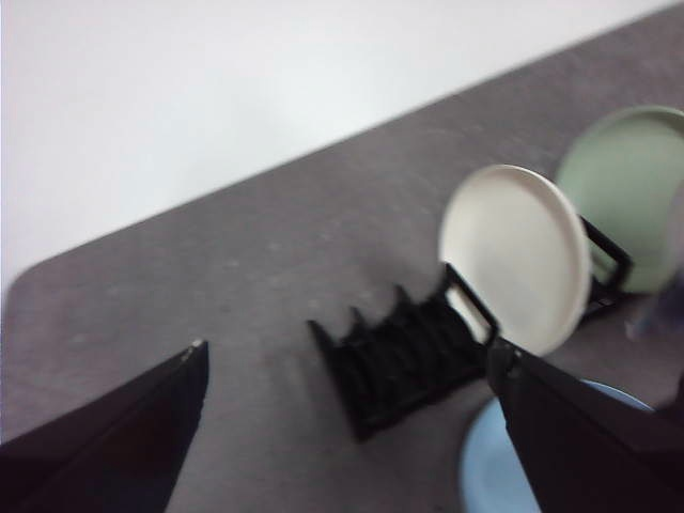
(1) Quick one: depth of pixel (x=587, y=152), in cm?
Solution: Looks like 56.7 cm.
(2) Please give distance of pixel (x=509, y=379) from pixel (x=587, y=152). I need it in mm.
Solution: My estimate is 529 mm.
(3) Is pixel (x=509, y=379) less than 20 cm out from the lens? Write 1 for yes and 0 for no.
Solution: 1
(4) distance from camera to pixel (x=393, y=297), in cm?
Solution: Somewhere near 62.8 cm.
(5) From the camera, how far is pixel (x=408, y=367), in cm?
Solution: Estimated at 52.7 cm.
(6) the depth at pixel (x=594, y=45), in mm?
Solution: 910 mm.
